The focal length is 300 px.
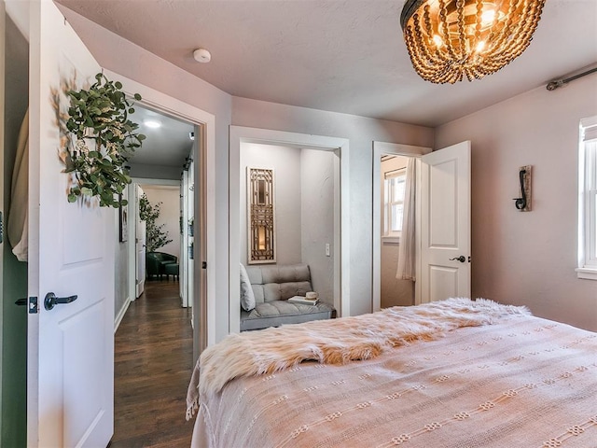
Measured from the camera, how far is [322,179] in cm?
347

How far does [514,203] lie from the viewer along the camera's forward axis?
2633 millimetres

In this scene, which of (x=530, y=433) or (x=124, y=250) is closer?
(x=530, y=433)

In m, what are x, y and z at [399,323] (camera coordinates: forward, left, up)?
(1.48, -0.50, -0.49)

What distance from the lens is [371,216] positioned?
10.4 feet

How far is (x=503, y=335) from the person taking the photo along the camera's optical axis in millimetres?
1377

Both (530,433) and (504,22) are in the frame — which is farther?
(504,22)

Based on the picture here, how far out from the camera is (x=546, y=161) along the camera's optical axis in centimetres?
240

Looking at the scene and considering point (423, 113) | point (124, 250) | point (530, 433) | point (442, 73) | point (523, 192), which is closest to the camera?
point (530, 433)

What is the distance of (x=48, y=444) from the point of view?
1.16 m

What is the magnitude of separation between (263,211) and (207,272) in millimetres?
1534

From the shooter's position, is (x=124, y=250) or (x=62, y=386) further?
(x=124, y=250)

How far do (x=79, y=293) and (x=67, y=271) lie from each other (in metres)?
0.16

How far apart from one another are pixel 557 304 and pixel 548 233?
55 cm

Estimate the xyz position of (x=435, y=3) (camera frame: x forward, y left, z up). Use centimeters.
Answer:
(107, -49, 79)

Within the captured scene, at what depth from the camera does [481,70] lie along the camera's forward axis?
128 centimetres

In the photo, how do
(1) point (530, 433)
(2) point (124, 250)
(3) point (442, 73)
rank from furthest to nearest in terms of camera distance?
(2) point (124, 250) → (3) point (442, 73) → (1) point (530, 433)

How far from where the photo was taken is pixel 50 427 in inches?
46.0

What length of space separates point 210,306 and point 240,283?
1.58ft

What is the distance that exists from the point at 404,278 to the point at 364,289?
779 millimetres

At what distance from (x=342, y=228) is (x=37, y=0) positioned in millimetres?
2538

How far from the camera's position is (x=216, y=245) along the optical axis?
8.18ft

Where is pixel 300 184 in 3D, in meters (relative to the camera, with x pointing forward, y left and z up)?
(4.00, -0.03, 0.53)
